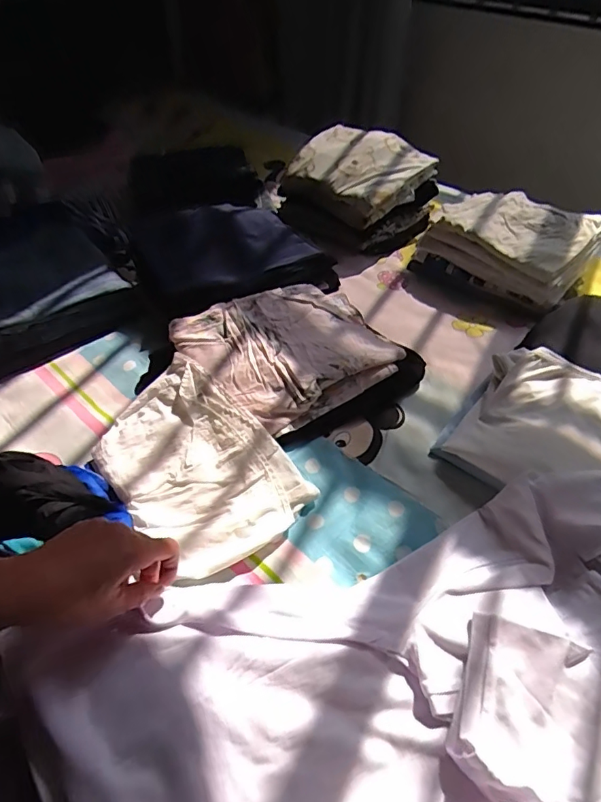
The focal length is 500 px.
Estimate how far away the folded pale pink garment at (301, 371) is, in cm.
79.8
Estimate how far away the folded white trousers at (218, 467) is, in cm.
67.7
